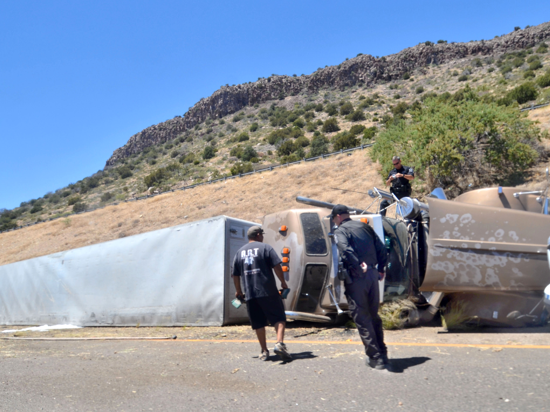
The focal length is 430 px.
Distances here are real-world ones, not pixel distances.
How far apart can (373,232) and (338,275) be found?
2.01 ft

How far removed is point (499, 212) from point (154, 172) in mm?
51228

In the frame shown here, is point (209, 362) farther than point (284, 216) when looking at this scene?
No

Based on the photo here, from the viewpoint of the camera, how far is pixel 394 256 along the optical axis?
258 inches

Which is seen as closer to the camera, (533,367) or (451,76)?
(533,367)

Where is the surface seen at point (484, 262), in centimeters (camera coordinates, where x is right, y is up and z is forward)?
(265, -72, 535)

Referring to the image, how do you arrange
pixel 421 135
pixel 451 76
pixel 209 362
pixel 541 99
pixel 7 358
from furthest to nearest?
pixel 451 76 > pixel 541 99 > pixel 421 135 > pixel 7 358 > pixel 209 362

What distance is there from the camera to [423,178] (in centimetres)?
1958

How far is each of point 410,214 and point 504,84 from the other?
46232 millimetres

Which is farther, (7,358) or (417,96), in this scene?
(417,96)

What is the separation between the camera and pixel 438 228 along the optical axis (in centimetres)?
545

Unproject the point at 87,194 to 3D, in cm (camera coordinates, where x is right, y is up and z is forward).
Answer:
(-2615, 165, 6123)

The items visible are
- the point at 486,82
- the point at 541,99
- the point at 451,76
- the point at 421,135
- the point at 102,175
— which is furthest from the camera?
the point at 102,175

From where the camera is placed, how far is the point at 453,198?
1897 centimetres

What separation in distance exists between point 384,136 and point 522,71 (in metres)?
35.8

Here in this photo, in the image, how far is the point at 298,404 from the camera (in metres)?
3.40

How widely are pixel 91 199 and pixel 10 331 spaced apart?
153ft

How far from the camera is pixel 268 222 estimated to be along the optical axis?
24.8ft

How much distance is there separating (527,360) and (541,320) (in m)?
1.91

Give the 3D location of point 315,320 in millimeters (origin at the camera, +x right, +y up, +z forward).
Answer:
(632, -1795, 6714)

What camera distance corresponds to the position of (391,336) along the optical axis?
5881 mm

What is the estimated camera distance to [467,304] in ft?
19.1

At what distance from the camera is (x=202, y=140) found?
72860mm
